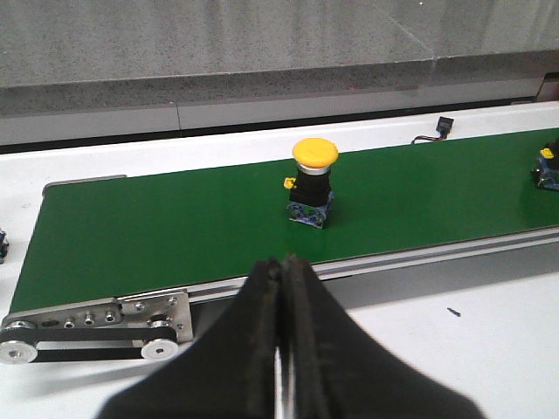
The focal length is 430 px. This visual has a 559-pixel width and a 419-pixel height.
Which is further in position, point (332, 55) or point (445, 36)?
point (445, 36)

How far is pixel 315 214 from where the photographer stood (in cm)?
37.5

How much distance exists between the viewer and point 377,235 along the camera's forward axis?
0.379m

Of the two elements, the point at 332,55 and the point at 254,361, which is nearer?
the point at 254,361

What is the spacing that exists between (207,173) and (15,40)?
0.418 metres

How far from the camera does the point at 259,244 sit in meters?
0.368

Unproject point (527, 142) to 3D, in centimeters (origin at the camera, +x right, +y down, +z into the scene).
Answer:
(28.3, -5.5, 49.6)

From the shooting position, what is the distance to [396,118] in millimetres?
677

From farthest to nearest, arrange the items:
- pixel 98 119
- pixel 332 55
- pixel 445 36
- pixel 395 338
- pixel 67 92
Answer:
1. pixel 445 36
2. pixel 332 55
3. pixel 98 119
4. pixel 67 92
5. pixel 395 338

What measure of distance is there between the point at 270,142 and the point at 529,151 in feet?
1.061

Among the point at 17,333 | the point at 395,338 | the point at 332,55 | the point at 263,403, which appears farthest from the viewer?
the point at 332,55

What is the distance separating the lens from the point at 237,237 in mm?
374

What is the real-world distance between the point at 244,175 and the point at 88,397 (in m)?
0.234

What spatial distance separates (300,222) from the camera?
15.34 inches

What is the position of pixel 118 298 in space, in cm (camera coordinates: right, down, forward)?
(-12.2, 8.1, 32.4)

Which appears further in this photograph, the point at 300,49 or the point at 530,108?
the point at 530,108

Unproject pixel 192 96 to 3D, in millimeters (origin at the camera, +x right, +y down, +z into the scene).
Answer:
(-119, -127, 580)

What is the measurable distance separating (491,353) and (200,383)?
1.266 feet

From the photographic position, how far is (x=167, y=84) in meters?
0.561

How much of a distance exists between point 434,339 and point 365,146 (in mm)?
304

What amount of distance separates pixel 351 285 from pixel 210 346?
37.1 cm

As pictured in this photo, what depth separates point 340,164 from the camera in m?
0.460

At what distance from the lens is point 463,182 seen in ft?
1.438
